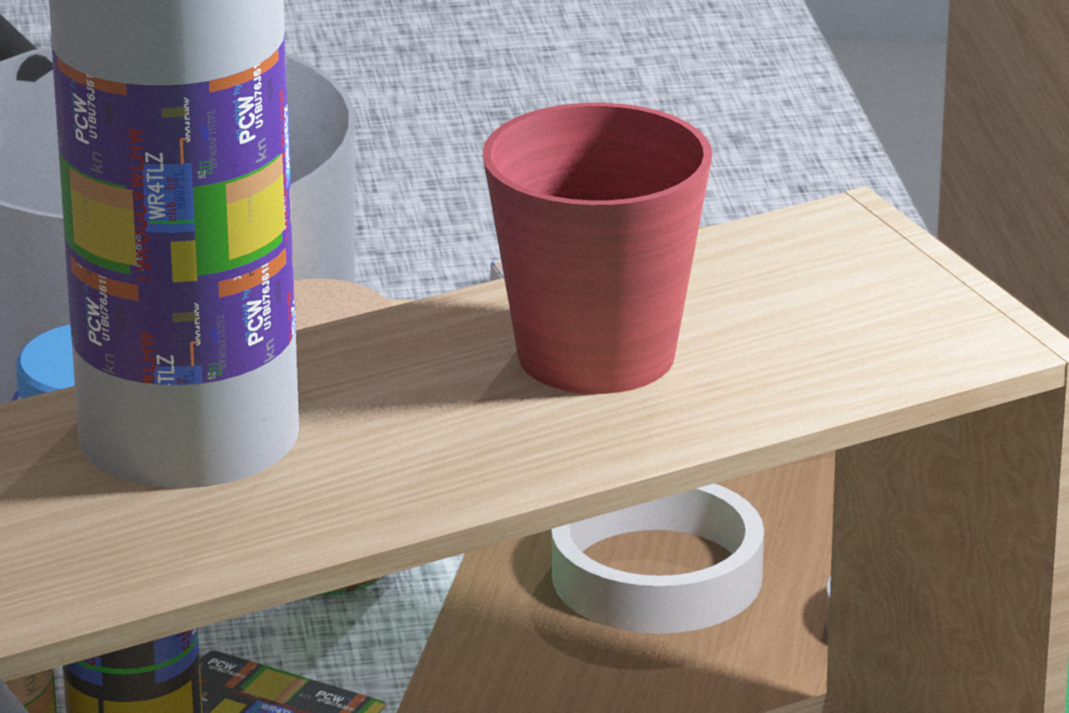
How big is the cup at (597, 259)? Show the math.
Actual span: about 10.5 cm
Edge pixels: (597, 103), (597, 393)
Span in the image = 393 - 103 = 290 px
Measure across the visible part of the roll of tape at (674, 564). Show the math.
Actual span: about 9.0 cm
Edge pixels: (561, 597), (762, 540)
Span in the image = sqrt((762 - 561)^2 + (597 - 540)^2) = 209 px
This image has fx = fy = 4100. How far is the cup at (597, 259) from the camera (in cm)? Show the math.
Depth = focal length * actual span / span in the image = 4100 * 10.5 / 290 = 148.4 cm
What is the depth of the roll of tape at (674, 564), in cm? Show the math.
Depth = focal length * actual span / span in the image = 4100 * 9.0 / 209 = 176.6 cm
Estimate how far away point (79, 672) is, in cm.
157.3
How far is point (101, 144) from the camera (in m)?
1.324
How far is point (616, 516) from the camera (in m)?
1.803
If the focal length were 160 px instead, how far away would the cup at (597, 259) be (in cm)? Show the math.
Depth = focal length * actual span / span in the image = 160 * 10.5 / 290 = 5.8 cm
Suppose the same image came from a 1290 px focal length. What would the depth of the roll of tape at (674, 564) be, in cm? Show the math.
Depth = focal length * actual span / span in the image = 1290 * 9.0 / 209 = 55.6 cm
